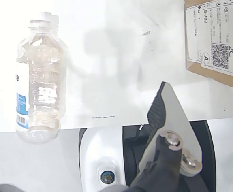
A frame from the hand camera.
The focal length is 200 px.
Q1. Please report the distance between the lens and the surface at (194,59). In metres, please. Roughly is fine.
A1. About 0.30m.

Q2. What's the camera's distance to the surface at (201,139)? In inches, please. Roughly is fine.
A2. About 30in.

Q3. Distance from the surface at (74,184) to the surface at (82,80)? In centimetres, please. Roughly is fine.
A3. About 98cm.

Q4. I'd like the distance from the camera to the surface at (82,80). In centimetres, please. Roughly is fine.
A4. About 30cm.

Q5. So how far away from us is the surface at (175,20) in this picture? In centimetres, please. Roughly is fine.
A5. About 30cm.

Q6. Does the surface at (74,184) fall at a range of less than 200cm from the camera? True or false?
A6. True.

